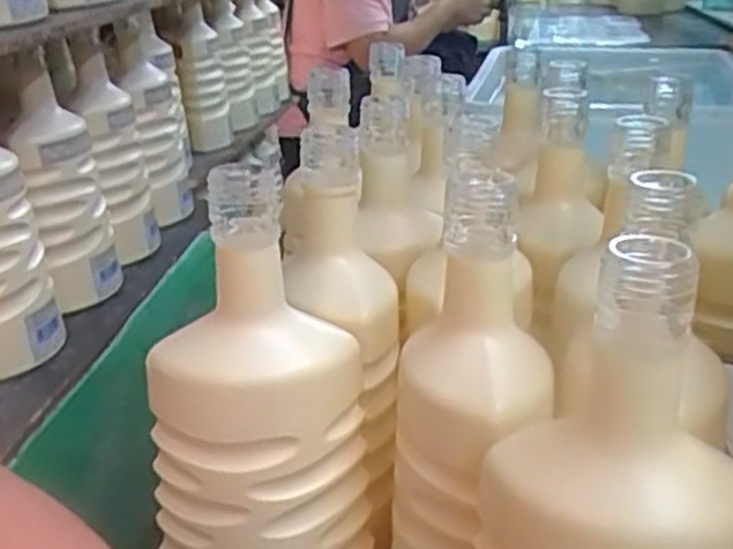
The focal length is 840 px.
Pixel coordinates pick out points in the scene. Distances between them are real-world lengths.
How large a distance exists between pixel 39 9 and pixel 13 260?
0.655 ft

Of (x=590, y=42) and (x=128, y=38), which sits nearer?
(x=128, y=38)

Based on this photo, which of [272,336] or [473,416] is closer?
[473,416]

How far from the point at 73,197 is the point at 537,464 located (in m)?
0.568

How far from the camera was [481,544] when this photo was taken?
32.4 centimetres

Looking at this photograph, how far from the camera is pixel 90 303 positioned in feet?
2.586

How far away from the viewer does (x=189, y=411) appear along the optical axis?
0.380 m

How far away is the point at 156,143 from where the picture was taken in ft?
3.023

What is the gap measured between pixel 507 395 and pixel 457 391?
2.0cm

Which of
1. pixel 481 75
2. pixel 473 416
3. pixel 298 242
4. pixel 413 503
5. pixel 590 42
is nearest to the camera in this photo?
pixel 473 416

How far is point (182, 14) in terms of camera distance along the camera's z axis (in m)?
1.116

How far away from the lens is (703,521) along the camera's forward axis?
0.901 ft

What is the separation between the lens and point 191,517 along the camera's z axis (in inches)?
15.72

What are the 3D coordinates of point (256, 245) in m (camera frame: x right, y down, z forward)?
(-0.049, -0.013, 0.376)

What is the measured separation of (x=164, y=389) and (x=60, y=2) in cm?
47.8

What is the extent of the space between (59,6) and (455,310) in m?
0.527

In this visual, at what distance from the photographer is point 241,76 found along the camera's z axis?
1.230 metres

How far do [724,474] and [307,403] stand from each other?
0.565ft

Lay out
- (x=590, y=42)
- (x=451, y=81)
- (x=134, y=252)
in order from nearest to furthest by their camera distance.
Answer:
(x=451, y=81)
(x=134, y=252)
(x=590, y=42)

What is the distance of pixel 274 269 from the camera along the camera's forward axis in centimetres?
37.8

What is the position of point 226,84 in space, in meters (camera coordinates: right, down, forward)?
(-0.195, -0.265, 1.177)

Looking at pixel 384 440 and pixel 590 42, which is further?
pixel 590 42

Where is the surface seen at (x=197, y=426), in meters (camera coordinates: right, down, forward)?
(-0.076, 0.068, 0.379)
